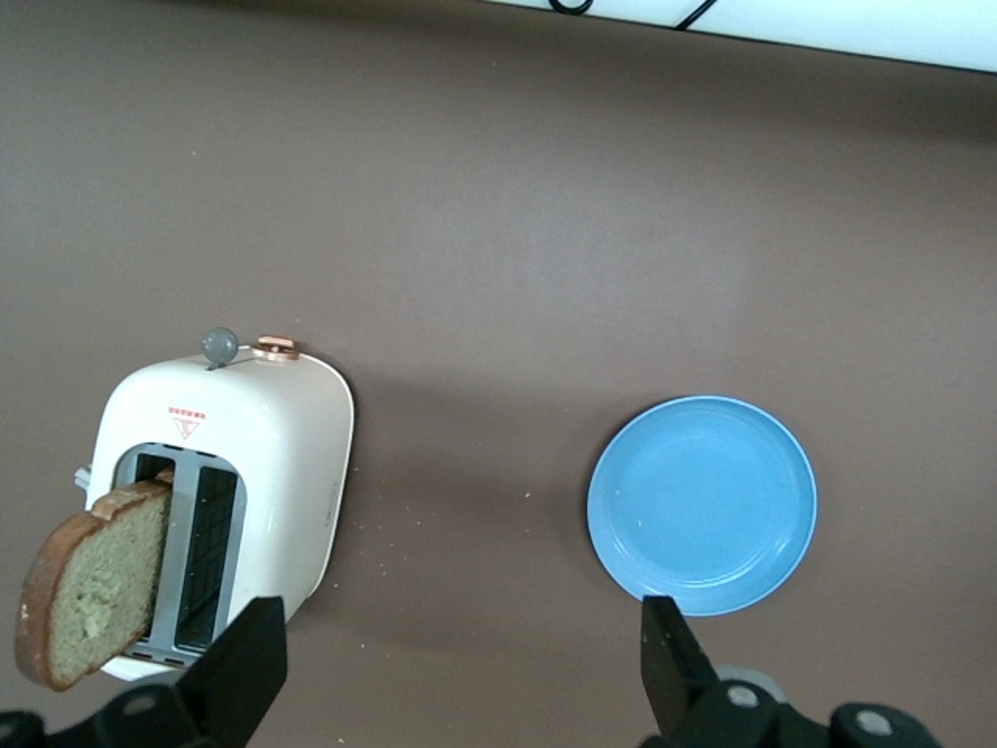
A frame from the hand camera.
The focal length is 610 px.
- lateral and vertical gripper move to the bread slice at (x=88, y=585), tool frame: 23 centimetres left; 7 centimetres down
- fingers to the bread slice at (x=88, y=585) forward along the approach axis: 17 centimetres
